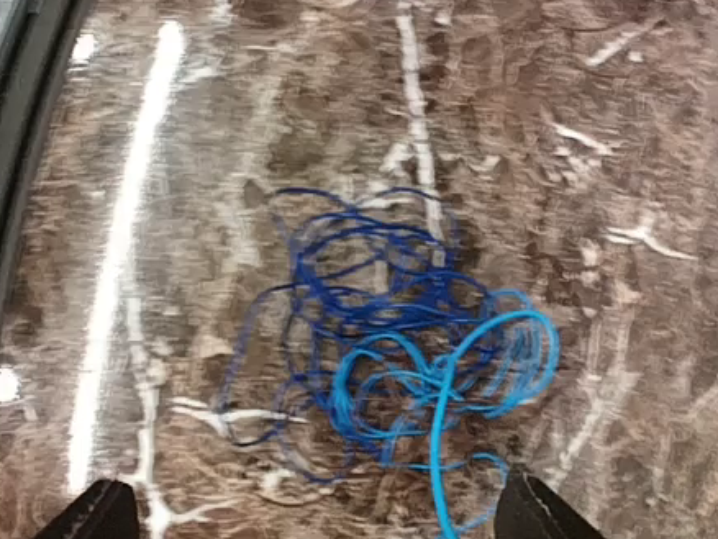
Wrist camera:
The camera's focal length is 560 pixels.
Prompt: How far are the fingers' ends from the marble at <579, 36>?
Response: 13.4in

